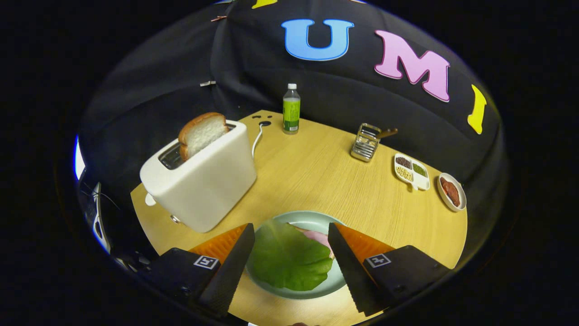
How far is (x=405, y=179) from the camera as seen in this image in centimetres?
36.4

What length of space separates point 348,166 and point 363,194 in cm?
11.5

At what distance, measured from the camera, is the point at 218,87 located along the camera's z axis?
27.27 inches

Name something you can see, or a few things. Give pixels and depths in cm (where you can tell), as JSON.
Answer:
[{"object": "white cord", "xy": [257, 139]}, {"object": "cream toaster", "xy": [203, 181], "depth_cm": 19.0}, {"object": "small metal rack", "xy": [365, 142], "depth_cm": 42.0}, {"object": "white divided dish", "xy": [410, 171], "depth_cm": 38.4}, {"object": "wooden counter", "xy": [316, 176], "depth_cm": 38.2}, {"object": "pale green plate", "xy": [312, 219], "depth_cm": 26.6}]

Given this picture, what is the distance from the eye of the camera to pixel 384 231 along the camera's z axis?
0.832 feet

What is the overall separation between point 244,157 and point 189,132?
119mm

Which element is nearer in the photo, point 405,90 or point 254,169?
point 254,169

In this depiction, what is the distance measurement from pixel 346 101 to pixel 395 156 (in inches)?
12.89

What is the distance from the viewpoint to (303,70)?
51.7cm

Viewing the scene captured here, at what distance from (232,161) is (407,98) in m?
0.648

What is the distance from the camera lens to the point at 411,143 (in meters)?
0.502

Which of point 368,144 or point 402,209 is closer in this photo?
point 402,209

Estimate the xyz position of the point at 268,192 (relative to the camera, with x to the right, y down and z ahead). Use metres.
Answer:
(-0.057, 0.061, 0.335)

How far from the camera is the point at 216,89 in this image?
2.284ft

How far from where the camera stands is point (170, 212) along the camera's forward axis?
0.154 meters

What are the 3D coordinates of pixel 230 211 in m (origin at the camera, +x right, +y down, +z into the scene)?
(-0.134, 0.104, 0.285)

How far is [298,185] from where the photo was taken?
355 millimetres

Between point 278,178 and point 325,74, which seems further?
point 325,74
